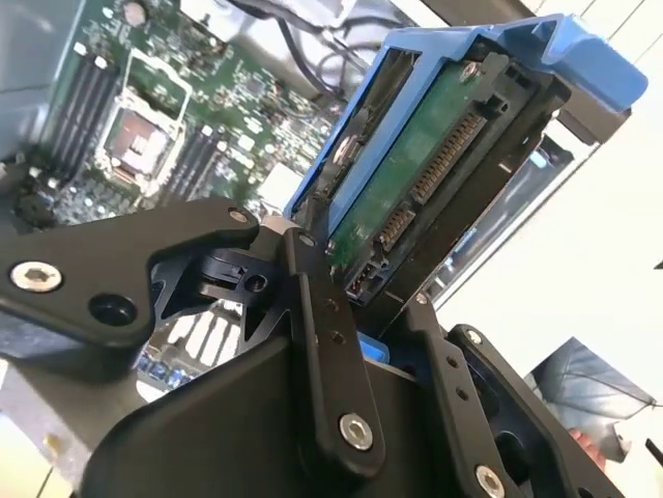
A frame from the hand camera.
Question: the camera and the spot at (277, 105) more than 1000 millimetres apart?
Answer: no

Question: the camera and the spot at (61, 169) more than 680 millimetres apart?
Answer: no

Question: the camera and the spot at (31, 240) more than 100 millimetres apart?
Answer: no

Question: the camera and the spot at (297, 409) more than 45 millimetres apart?
Answer: yes

Question: the camera and the spot at (564, 307) more than 300 millimetres apart?
Answer: yes

Question: the camera and the spot at (204, 67) more than 1000 millimetres apart?
Answer: no

